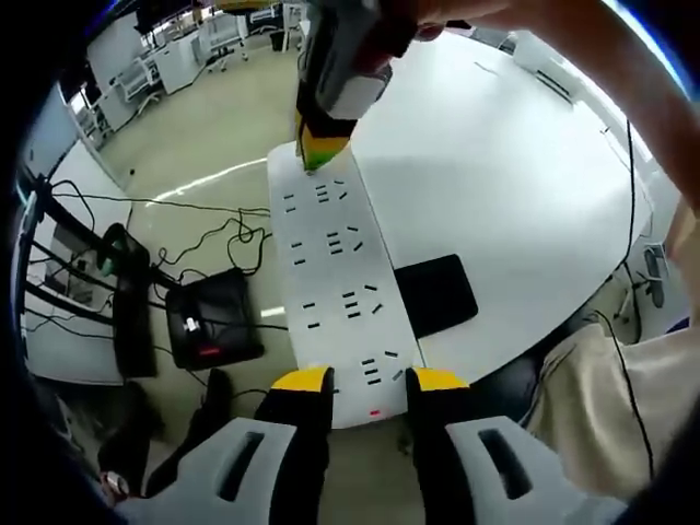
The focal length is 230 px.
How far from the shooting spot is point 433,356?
14.2cm

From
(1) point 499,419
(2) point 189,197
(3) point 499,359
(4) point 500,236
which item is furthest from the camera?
(2) point 189,197

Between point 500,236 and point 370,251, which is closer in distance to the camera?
point 370,251

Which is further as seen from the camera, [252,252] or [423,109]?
[252,252]

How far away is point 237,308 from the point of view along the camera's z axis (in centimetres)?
78.8

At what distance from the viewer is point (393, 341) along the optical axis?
0.426 feet

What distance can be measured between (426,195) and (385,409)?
0.167 m

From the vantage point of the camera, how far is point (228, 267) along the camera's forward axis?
2.951 ft

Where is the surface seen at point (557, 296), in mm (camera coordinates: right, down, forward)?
(189, 35, 167)

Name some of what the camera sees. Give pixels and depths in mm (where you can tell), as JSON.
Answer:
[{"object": "red light", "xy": [209, 351], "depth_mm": 711}, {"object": "beige sleeve", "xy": [595, 405]}, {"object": "long white power strip", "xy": [337, 287], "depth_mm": 140}, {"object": "white table", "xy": [514, 186], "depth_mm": 211}]

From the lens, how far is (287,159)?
6.96 inches

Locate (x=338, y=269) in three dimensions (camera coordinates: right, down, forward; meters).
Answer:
(-0.017, 0.005, 0.144)

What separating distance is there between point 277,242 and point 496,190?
212 millimetres

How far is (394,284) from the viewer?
142 mm

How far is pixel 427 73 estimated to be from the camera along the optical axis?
312mm

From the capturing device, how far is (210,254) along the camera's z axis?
2.981 ft

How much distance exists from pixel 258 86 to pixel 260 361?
6.780 ft

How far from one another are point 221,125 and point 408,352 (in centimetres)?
194.5
